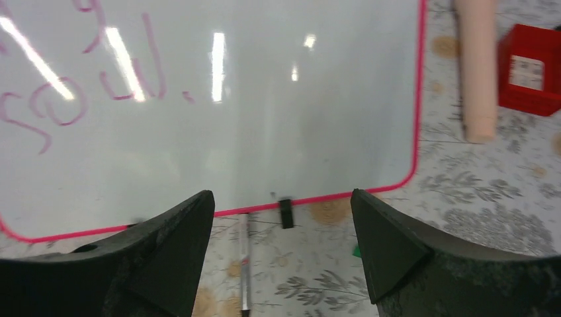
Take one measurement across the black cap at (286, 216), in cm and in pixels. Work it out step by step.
Physical size ≈ 3.2 cm
Edge pixels: (284, 197), (288, 228)
Apparent size = √((288 − 284)² + (228 − 197)²) = 31 px
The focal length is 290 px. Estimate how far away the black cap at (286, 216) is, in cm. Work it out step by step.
Depth = focal length × physical size / apparent size = 290 × 3.2 / 31 = 29.9 cm
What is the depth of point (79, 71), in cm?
22.7
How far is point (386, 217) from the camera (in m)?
0.102
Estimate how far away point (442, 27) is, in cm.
38.3
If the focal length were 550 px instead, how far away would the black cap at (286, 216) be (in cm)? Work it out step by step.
Depth = focal length × physical size / apparent size = 550 × 3.2 / 31 = 56.8 cm
